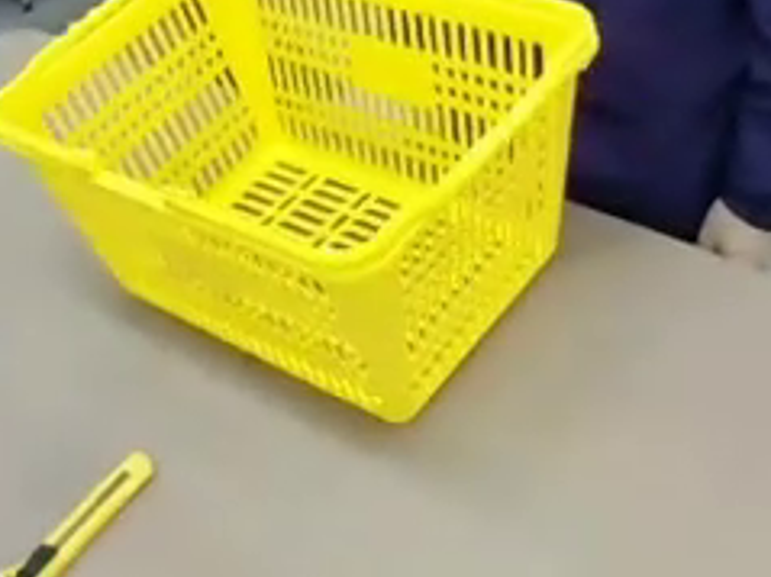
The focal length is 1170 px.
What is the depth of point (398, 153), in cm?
87.0
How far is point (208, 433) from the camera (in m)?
0.79
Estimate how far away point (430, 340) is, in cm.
70.1
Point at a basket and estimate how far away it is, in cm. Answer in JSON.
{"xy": [308, 149], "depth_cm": 94.1}
